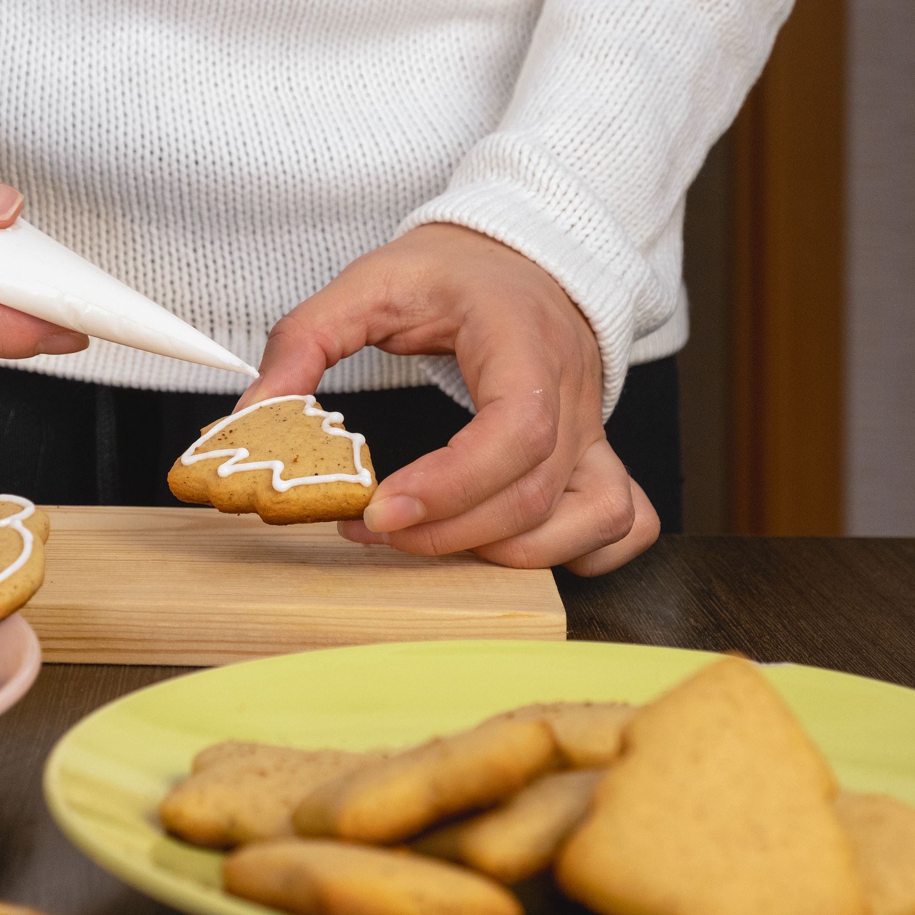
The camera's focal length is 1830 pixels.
[request] Would you mind estimating how wide the sweater cuff located at 557,245 is?
[reply] 3.4 inches
[request] Distance of the piping bag located at 28,279 from the lens?
[reply] 22.1 inches
